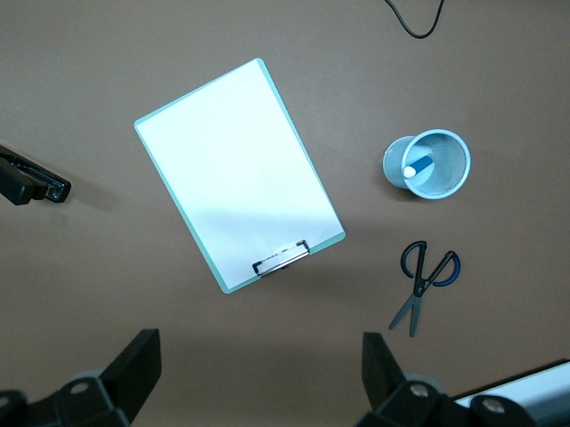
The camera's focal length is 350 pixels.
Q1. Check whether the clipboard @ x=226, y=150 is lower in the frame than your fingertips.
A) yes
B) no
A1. B

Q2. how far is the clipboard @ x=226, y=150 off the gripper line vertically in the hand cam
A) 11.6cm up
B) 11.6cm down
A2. A

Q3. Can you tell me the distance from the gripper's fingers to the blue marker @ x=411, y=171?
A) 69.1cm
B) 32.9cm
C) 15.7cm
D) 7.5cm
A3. B

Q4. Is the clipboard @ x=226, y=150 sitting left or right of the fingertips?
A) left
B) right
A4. A

